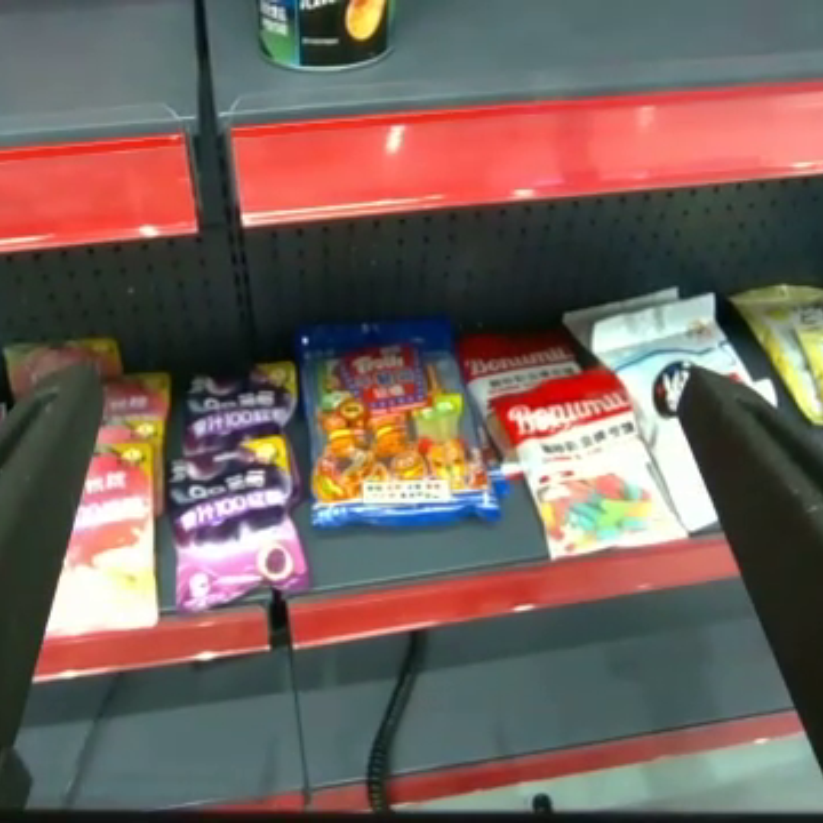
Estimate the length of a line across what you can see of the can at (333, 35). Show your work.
Actual size ~ 6.0 cm
Edge pixels: (259, 35), (389, 35)
Apparent size = 389 - 259 = 130 px
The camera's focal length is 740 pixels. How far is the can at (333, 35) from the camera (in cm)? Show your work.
Depth = focal length * actual size / apparent size = 740 * 6.0 / 130 = 34.2 cm
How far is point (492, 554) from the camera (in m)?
0.642
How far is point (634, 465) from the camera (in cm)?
67.2
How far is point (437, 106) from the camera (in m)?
0.303
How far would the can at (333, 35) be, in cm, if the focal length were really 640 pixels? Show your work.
Depth = focal length * actual size / apparent size = 640 * 6.0 / 130 = 29.5 cm
